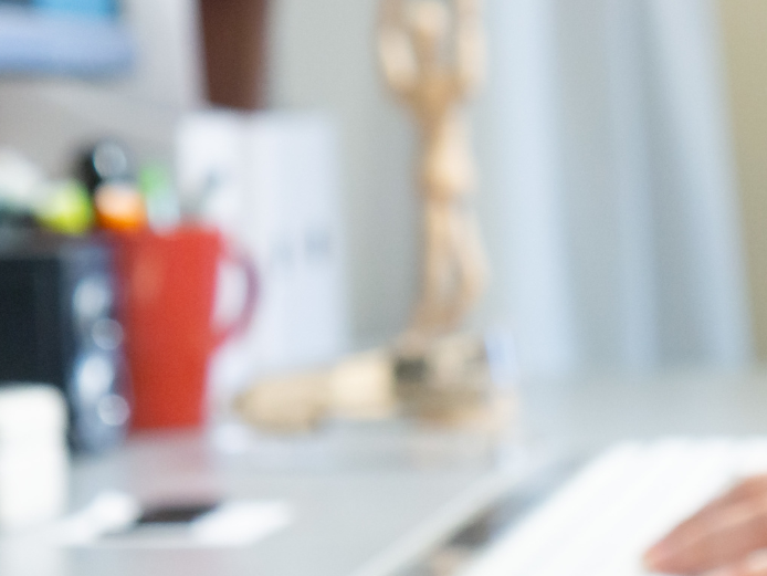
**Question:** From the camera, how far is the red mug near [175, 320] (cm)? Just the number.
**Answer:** 125.2

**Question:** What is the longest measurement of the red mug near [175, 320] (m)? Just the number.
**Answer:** 0.090

